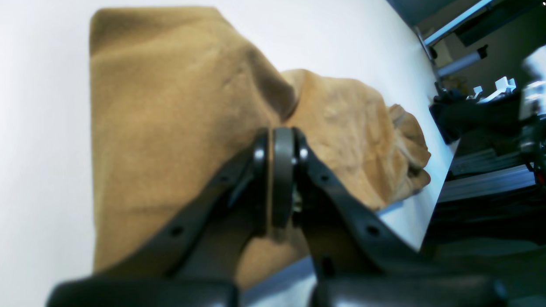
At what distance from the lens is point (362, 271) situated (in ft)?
0.192

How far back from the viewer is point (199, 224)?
6.6 cm

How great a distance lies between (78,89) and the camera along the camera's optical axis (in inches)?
4.88

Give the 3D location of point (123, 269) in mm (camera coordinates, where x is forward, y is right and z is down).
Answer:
(52, -32, 25)

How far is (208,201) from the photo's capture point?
0.075 m

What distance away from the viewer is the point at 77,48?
129mm

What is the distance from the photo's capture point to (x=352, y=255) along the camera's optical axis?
0.064 m

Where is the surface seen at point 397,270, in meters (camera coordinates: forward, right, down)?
(0.051, 0.027, 0.026)

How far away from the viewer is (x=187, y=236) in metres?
0.061

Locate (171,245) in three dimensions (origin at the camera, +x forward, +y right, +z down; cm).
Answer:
(5.9, -2.5, 2.3)

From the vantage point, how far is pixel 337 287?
0.040 metres

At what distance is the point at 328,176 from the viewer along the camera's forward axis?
8.9 centimetres
